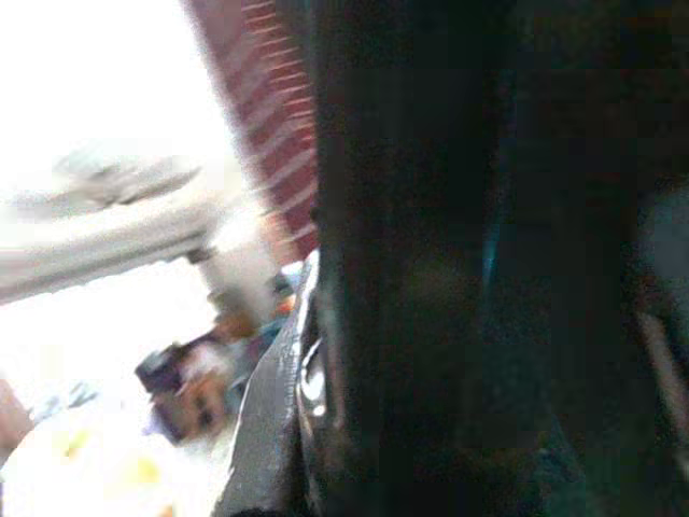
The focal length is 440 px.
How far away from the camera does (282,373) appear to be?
67mm

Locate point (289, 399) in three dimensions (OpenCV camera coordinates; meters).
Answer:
(-0.008, 0.021, 0.064)

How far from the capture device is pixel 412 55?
59mm

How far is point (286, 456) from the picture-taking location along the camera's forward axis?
0.059m

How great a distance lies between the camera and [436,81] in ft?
0.194

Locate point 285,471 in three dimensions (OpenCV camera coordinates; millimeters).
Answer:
(-8, 28, 58)

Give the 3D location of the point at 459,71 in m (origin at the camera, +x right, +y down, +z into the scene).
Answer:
(0.015, -0.025, 0.059)

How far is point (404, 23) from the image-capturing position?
5.8cm

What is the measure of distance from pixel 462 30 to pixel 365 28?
13 millimetres

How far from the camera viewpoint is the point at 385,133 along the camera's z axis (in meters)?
0.062

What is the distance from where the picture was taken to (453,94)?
5.9 cm

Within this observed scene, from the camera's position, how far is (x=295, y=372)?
2.65 inches

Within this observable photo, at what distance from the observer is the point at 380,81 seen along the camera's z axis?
0.198ft
